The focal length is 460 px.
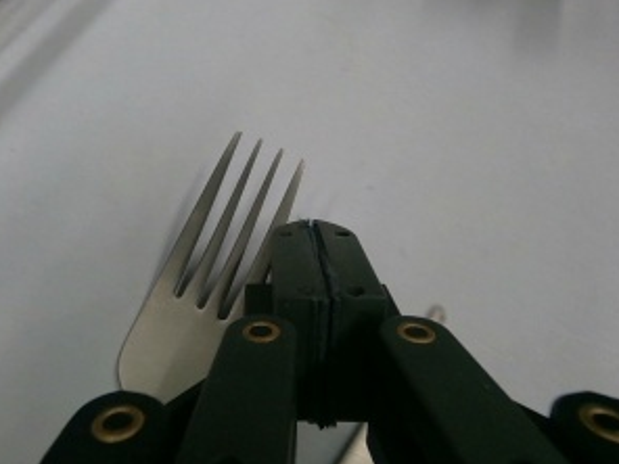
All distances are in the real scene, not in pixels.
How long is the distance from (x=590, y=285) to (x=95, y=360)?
0.132 m

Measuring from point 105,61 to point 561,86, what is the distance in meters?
0.159

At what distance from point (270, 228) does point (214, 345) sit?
0.112 feet

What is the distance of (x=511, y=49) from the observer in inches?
6.96

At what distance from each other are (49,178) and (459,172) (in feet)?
0.386

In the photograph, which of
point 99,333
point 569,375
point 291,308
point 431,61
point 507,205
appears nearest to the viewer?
point 291,308

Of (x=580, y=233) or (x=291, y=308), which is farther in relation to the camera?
(x=580, y=233)

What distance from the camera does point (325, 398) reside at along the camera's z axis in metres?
0.076

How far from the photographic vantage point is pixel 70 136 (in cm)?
12.0

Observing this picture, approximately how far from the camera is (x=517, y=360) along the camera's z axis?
0.118m

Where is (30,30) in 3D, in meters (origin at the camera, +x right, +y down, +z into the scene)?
(-0.087, -0.063, 0.134)

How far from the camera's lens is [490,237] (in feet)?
0.440

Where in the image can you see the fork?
[170, 339]

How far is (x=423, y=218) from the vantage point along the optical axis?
0.132 meters

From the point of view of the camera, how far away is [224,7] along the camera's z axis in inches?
6.14

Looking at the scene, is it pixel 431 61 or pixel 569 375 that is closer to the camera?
pixel 569 375

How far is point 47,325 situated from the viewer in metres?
0.097

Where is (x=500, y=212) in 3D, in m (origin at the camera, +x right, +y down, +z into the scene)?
(0.056, -0.006, 0.139)
